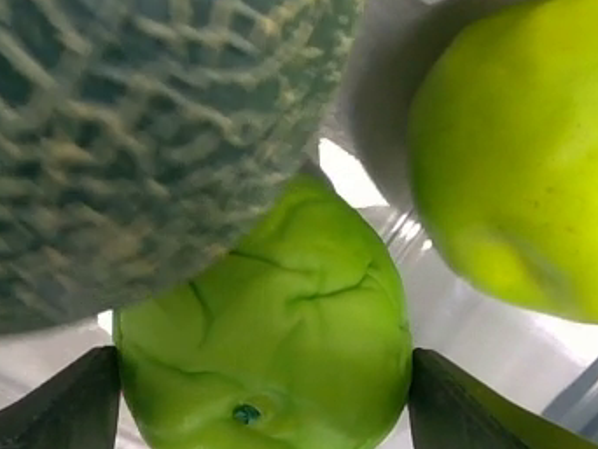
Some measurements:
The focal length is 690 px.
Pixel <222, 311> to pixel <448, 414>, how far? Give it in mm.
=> about 45mm
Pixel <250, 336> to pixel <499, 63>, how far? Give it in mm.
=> about 73mm
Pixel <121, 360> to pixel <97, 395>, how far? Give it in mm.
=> about 15mm
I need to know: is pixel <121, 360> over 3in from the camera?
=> yes
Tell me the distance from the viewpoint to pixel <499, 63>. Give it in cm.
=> about 14.0cm
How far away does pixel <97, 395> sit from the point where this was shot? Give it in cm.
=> about 12.5cm
